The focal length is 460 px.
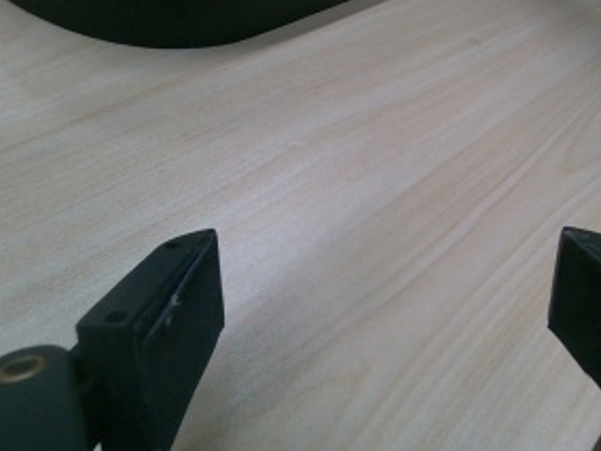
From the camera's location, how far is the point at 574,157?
0.209 m

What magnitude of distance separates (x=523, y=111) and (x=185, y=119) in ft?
0.519

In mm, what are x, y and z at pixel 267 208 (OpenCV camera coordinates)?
(-11, -6, 159)

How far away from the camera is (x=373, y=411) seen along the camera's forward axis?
5.30 inches

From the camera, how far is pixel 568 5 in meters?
0.273

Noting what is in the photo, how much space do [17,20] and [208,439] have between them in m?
0.156

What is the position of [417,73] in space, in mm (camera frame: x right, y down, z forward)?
(55, -71, 209)

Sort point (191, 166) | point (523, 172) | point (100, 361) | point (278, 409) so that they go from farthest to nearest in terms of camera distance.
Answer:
point (523, 172) > point (191, 166) > point (278, 409) > point (100, 361)

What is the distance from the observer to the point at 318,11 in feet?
0.691

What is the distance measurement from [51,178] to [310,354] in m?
0.095

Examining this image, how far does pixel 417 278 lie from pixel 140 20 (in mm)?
133

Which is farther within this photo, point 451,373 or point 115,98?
point 115,98

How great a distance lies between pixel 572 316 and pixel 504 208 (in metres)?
0.107

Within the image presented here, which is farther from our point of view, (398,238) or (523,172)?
(523,172)

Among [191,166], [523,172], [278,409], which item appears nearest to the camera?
[278,409]

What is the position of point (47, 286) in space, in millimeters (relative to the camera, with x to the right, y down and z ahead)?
(-69, 17, 133)

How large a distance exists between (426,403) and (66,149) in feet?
0.456

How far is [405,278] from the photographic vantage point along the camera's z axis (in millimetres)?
158

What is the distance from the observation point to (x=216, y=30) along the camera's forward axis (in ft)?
0.590

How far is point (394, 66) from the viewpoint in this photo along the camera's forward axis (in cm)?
20.7

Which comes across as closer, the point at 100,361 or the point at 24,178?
the point at 100,361

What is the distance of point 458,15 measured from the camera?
23.8 centimetres

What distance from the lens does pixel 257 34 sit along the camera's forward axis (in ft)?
0.640
